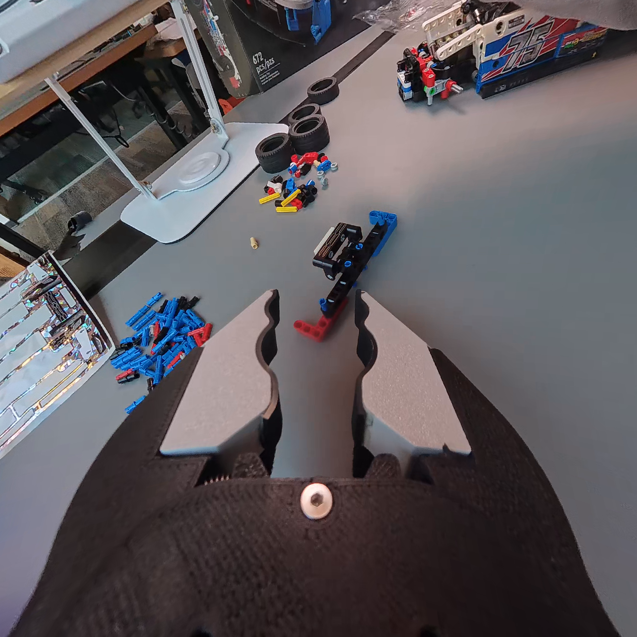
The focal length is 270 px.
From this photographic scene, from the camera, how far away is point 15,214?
2.667 metres

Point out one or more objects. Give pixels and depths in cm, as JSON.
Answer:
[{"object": "partly built car", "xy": [500, 58], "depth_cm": 24.7}, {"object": "sticker sheet", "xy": [41, 344], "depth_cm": 25.4}, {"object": "tan pin", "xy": [254, 243], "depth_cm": 25.1}, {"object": "grey table", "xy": [500, 310], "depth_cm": 15.8}]

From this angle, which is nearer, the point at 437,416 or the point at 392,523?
the point at 392,523

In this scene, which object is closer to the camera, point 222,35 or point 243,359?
point 243,359

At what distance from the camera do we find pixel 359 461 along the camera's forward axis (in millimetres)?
140

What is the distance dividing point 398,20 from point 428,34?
17.5 cm

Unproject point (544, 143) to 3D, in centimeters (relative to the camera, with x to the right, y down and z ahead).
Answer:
(17.8, -13.8, 21.1)

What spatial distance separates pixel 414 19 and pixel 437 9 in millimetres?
31

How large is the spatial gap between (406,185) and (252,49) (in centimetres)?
38.7

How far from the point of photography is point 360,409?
7.8 cm

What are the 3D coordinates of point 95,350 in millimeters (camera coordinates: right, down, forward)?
(-202, 29, 242)

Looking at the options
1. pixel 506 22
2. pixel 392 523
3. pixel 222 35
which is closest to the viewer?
pixel 392 523

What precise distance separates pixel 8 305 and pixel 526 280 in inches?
18.44

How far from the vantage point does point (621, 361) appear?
0.421ft

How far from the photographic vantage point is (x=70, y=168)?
9.625ft

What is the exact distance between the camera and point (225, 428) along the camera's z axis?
0.067 meters

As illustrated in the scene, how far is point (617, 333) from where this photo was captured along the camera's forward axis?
0.134m

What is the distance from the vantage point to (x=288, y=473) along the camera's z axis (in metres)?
0.148
